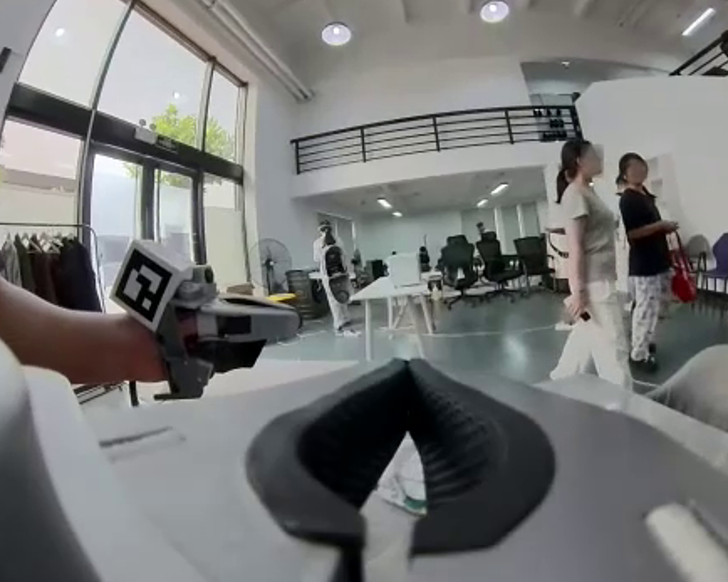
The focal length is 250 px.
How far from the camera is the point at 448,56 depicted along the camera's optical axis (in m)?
3.678

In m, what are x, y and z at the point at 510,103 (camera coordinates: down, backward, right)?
(-3.797, -3.670, 2.952)

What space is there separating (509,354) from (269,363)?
2430 millimetres

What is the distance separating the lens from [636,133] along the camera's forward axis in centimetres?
186.8

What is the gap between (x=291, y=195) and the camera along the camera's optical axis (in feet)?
16.504

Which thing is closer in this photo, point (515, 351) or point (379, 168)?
point (515, 351)

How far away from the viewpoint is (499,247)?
379.8 centimetres

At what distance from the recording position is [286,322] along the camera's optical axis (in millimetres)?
285

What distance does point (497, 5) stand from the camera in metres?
2.135

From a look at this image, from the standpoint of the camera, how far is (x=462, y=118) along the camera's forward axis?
400.4 cm

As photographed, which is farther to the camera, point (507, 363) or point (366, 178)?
point (366, 178)

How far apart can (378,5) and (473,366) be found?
6.426 metres

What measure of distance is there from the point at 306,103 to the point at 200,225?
12.370 ft

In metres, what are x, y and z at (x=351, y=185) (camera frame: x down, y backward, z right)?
(-2.073, -4.737, -0.296)

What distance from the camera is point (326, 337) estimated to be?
3.603 metres

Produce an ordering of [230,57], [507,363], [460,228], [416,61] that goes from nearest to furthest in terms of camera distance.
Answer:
1. [507,363]
2. [230,57]
3. [416,61]
4. [460,228]

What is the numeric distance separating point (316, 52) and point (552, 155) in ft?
19.224
